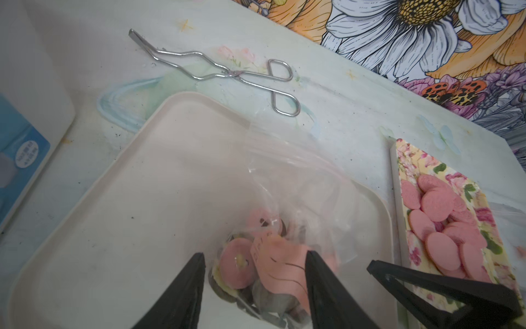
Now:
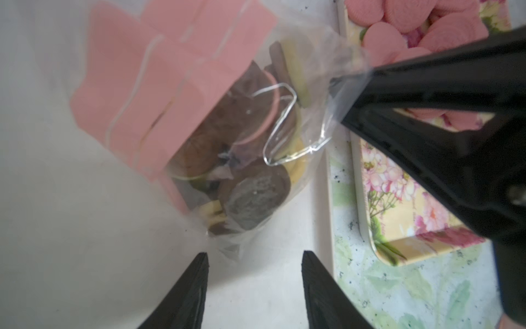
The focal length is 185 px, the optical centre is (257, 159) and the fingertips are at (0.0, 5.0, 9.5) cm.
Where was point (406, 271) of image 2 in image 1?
out of view
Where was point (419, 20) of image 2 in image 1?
[441, 217]
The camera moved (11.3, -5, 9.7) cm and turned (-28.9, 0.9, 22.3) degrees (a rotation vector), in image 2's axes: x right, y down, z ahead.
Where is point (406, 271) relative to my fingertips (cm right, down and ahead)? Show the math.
In image 1: out of view, so can't triangulate
Estimated depth ≈ 15.6 cm
Right of the camera ≈ 12.6 cm
Down from the camera ≈ 8.9 cm
Offset = (right, down, depth) − fingertips = (12.6, 8.9, 15.6) − (0.0, 5.0, 9.5) = (12.6, 3.9, 6.1) cm
Is that point where the fingertips would close? no
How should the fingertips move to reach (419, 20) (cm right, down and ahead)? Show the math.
In image 1: (441, 217)
Lens distortion: small, but non-square pixels can throw off triangulation
Estimated depth ≈ 16.1 cm
Right of the camera ≈ 14.2 cm
Down from the camera ≈ -11.3 cm
Offset = (right, down, depth) − fingertips = (14.2, -11.3, 16.1) − (0.0, 5.0, 9.5) = (14.2, -16.3, 6.6) cm
Is that point where the fingertips would close? no
